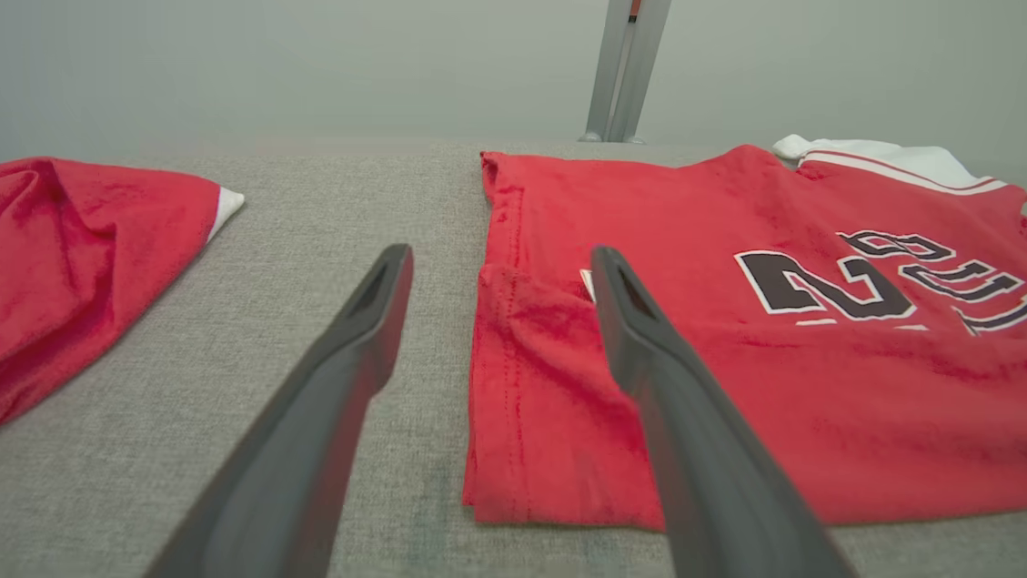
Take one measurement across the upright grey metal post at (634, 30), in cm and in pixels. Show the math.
True size ≈ 7.6 cm
Edge pixels: (605, 24), (660, 36)
Apparent size = √((660 - 605)² + (36 - 24)²) = 56 px
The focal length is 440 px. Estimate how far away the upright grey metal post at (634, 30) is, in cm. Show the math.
Depth = focal length × true size / apparent size = 440 × 7.6 / 56 = 59.7 cm
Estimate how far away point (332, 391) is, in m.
0.069
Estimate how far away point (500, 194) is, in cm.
25.1
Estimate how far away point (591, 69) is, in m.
0.625
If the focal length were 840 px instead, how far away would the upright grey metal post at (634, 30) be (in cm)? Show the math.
Depth = focal length × true size / apparent size = 840 × 7.6 / 56 = 114.0 cm
